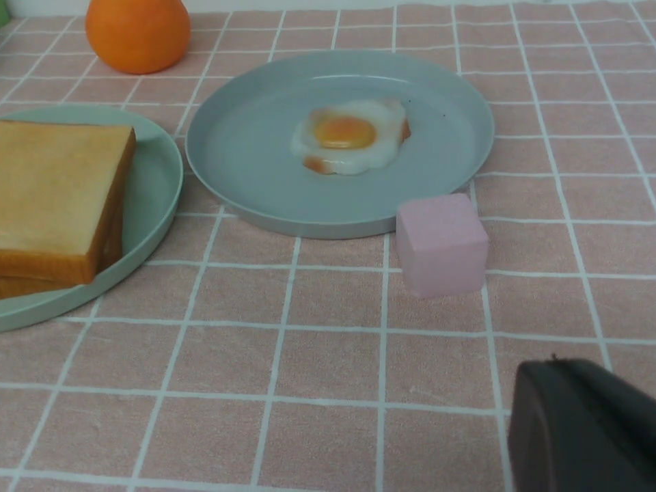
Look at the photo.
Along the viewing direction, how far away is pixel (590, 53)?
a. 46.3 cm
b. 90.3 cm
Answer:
a
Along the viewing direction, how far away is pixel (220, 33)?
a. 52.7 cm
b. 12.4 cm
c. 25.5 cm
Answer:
a
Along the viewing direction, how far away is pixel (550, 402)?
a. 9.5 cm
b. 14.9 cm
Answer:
a
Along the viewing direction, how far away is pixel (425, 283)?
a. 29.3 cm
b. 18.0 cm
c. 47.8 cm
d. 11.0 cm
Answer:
a
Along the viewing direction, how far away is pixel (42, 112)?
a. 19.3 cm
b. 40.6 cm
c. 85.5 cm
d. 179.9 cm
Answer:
b
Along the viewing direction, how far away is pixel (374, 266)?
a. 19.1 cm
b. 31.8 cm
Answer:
b
